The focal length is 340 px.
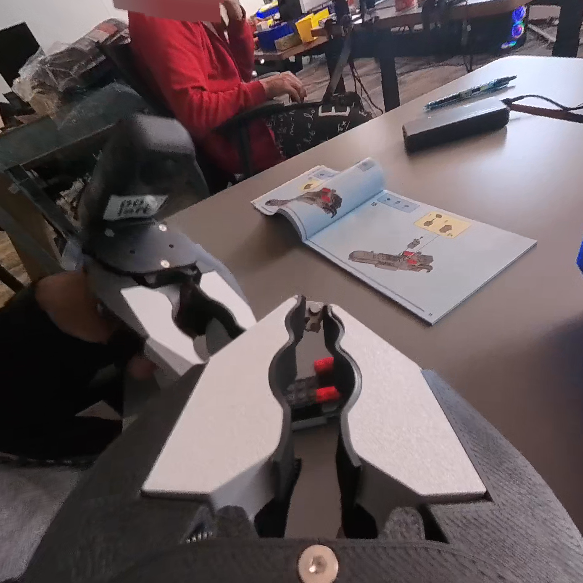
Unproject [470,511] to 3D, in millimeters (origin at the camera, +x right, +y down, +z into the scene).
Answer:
(33, 41, 55)

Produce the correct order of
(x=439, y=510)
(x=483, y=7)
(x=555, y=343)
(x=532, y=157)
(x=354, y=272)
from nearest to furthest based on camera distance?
(x=439, y=510)
(x=555, y=343)
(x=354, y=272)
(x=532, y=157)
(x=483, y=7)

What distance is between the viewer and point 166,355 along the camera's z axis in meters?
0.213

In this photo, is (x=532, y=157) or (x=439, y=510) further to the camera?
(x=532, y=157)

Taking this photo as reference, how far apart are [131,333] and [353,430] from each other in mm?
183

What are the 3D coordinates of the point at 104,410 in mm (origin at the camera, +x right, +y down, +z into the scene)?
(-209, 137, 384)

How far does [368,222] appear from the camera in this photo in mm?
390

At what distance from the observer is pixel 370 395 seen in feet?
0.271

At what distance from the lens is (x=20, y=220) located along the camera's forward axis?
233.0 cm

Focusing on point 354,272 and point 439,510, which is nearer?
point 439,510

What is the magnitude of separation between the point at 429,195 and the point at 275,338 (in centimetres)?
35.0

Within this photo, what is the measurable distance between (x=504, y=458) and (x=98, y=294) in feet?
0.758

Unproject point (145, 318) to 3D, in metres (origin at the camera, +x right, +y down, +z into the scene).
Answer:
(-0.092, 0.020, 0.224)

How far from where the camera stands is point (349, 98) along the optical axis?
146.1cm

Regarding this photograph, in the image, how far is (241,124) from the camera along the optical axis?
1.173 metres

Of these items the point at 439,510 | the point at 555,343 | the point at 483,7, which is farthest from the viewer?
the point at 483,7

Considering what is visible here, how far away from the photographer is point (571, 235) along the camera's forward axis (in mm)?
274

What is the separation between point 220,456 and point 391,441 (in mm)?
37

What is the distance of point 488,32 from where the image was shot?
1104 millimetres

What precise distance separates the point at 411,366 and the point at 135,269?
208 mm

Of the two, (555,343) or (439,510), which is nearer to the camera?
(439,510)

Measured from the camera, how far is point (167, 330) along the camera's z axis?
0.736 ft

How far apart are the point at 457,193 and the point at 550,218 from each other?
103 mm
